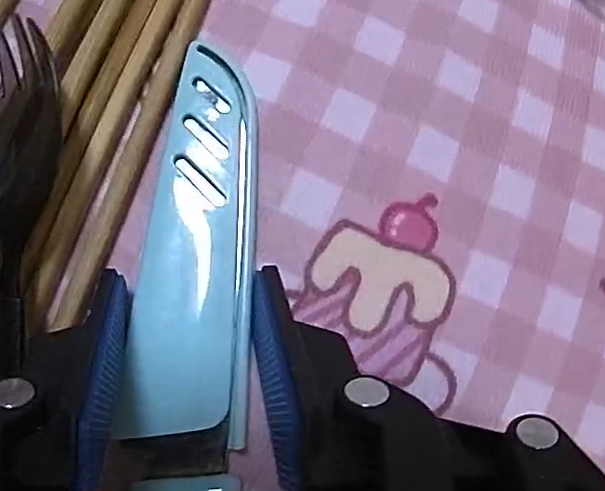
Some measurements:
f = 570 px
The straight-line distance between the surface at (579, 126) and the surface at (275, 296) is 10.3cm.
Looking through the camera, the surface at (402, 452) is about 7.6cm away.
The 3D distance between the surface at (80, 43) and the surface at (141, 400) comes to 9.2cm.
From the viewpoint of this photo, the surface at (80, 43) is 13.5cm away.
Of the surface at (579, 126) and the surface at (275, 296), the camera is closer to the surface at (275, 296).
